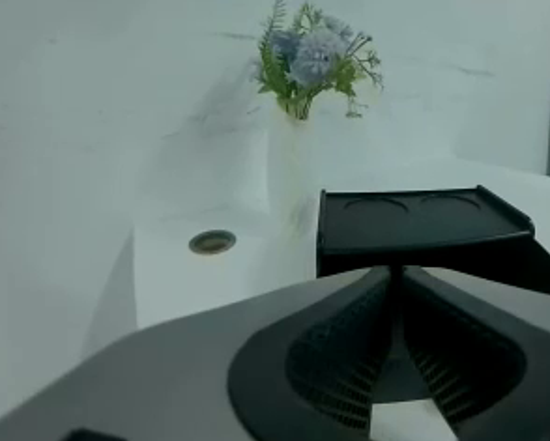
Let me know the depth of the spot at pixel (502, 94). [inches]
The camera is 30.3 in from the spot at pixel (502, 94).
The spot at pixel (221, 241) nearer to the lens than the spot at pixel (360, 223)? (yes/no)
no
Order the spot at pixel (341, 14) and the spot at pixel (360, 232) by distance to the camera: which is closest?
The spot at pixel (360, 232).
